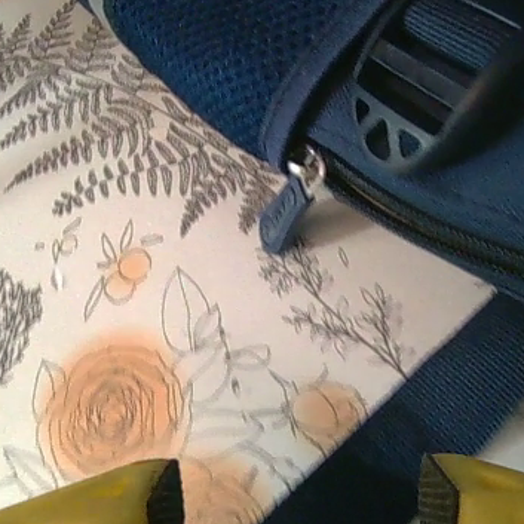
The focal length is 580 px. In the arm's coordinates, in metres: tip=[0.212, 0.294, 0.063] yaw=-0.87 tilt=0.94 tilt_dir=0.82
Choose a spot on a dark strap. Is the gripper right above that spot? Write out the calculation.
Dark strap: at (408, 457)
Spot straight below the gripper: (329, 509)
Gap right in the image ≈ 0.019 m
Gap up in the image ≈ 0.012 m
Image right, in the arm's axes = (cos(yaw), sin(yaw)) = (cos(-0.87), sin(-0.87)) = (0.645, -0.764)
Image up, in the arm's axes = (-sin(yaw), cos(yaw)) = (0.764, 0.645)
Move = gap right × image right + gap up × image up = 0.019 × (0.645, -0.764) + 0.012 × (0.764, 0.645) = (0.021, -0.007) m
Target = tip + move = (0.212, 0.294) + (0.021, -0.007) = (0.233, 0.287) m
Distance to move = √(0.021² + (-0.007)²) = 0.022 m
Lined up (within 0.02 m)? 0.022 ≥ 0.02, so no
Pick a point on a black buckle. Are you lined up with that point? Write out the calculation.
Black buckle: at (438, 79)
Spot straight below the gripper: (329, 509)
Gap right in the image ≈ 0.030 m
Gap up in the image ≈ 0.071 m
Image right, in the arm's axes = (cos(yaw), sin(yaw)) = (cos(-0.87), sin(-0.87)) = (0.645, -0.764)
Image up, in the arm's axes = (-sin(yaw), cos(yaw)) = (0.764, 0.645)
Move = gap right × image right + gap up × image up = 0.030 × (0.645, -0.764) + 0.071 × (0.764, 0.645) = (0.074, 0.023) m
Target = tip + move = (0.212, 0.294) + (0.074, 0.023) = (0.286, 0.317) m
Distance to move = √(0.074² + 0.023²) = 0.077 m
Lined up (within 0.02 m)? 0.077 ≥ 0.02, so no
